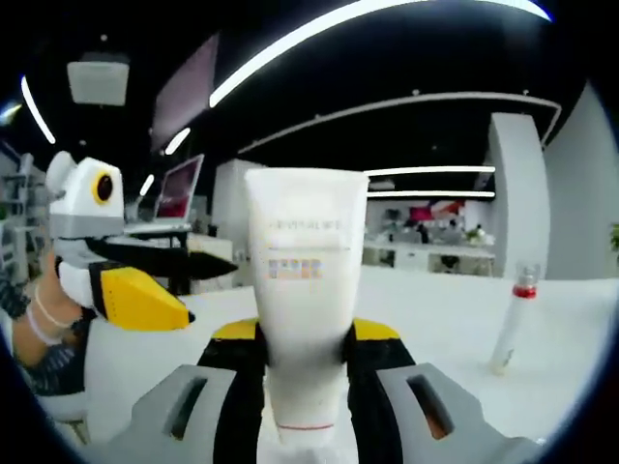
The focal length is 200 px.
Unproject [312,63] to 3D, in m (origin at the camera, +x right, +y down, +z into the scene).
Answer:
(0.061, -1.967, 1.814)

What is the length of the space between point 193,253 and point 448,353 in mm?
388

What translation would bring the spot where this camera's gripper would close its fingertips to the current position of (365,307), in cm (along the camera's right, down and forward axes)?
(13.3, 13.9, 35.2)

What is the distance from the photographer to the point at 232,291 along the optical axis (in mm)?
557

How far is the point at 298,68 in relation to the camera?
192.1cm

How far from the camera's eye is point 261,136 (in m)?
3.778

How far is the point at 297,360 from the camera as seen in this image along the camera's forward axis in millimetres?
88

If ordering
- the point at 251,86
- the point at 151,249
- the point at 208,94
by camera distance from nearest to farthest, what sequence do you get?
the point at 151,249, the point at 208,94, the point at 251,86

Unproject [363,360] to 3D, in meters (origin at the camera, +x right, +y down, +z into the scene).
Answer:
(0.023, 0.053, 0.070)

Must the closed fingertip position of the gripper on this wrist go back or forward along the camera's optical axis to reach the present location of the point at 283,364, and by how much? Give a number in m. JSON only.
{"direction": "back", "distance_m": 0.038}

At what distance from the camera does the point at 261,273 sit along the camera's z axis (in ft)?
0.276

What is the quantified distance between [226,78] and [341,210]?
8.308 ft

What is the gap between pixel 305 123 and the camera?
3.062m

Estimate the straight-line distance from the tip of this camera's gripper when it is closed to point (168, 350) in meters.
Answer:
0.275

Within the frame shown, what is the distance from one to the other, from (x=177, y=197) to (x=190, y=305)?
418mm

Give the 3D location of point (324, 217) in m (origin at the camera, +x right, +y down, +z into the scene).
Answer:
(0.007, -0.005, 0.085)

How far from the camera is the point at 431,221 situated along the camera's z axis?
4335 mm

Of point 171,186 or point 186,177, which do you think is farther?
point 171,186

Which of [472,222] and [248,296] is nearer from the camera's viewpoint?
[248,296]

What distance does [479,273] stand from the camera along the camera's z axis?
3.092 metres

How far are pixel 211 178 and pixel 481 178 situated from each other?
6952 mm

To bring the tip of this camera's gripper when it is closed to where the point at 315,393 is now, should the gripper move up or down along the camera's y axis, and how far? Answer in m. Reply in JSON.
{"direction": "down", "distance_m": 0.038}

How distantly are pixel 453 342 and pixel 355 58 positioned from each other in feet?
8.287

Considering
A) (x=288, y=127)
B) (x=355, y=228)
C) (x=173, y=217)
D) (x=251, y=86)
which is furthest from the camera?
(x=288, y=127)

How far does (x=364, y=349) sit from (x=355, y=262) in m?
0.040

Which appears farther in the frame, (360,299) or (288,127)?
(288,127)

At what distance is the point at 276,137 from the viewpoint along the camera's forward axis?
3.558 metres
